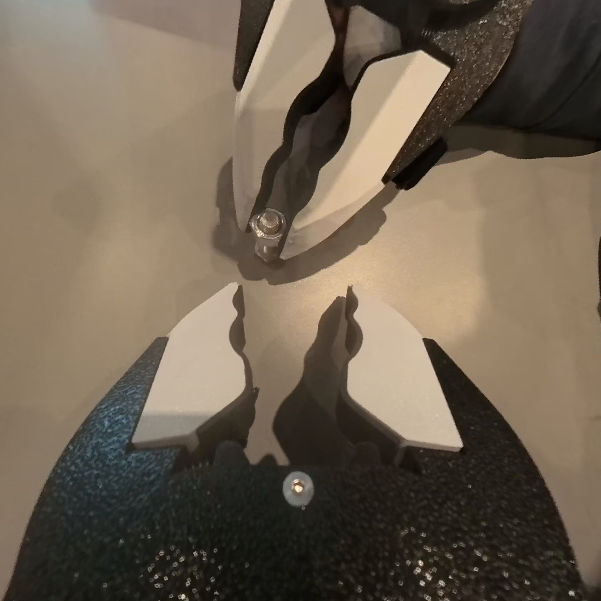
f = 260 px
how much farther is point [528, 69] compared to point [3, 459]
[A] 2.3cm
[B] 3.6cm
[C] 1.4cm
B
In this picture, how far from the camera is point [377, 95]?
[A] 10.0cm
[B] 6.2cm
A
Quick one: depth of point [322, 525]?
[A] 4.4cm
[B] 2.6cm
A
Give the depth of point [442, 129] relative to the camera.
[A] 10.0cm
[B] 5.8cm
A
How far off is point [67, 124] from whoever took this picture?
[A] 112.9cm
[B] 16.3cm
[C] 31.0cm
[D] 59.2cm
B
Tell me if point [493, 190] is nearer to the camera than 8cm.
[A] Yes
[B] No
B
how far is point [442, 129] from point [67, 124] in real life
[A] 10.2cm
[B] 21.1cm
B
